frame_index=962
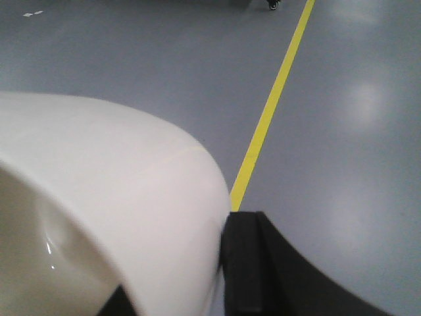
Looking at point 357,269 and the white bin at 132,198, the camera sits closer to the white bin at 132,198.
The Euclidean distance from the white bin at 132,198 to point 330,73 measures 1.8 m.
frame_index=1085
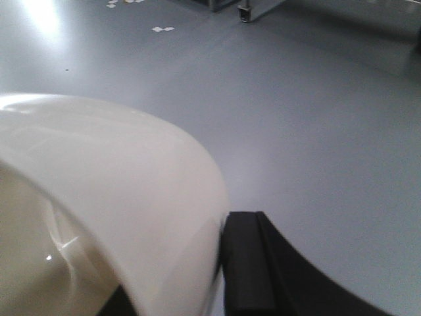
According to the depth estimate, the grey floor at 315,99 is 1.6 m from the camera.
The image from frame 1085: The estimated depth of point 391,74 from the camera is 1.7 m.
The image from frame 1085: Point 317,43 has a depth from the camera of 1.9 m.
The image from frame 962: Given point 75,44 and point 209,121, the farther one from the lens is point 75,44.
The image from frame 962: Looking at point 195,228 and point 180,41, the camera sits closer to point 195,228.
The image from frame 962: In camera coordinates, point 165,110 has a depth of 1.7 m.
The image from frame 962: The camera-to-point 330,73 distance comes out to 1.8 m.
